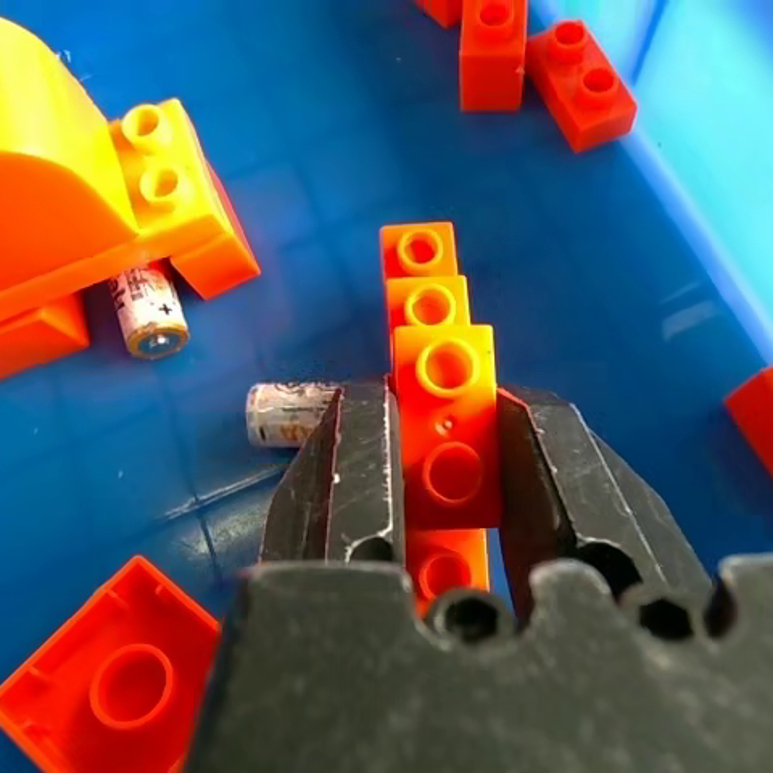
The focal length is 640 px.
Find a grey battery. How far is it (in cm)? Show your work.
Pixel: (289, 413)
Endpoints: (291, 384), (291, 448)
Size in pixels = 448 - 384 = 64 px
Actual size ≈ 1.3 cm
Distance from the camera = focal length · actual size / size in pixels = 640 · 1.3 / 64 = 13.0 cm
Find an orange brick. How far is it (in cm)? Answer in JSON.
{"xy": [445, 384], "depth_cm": 10.4}
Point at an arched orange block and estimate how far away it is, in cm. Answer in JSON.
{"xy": [0, 155], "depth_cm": 9.8}
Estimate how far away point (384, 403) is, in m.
0.093
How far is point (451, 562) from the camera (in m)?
0.105
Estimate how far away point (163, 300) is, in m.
0.143
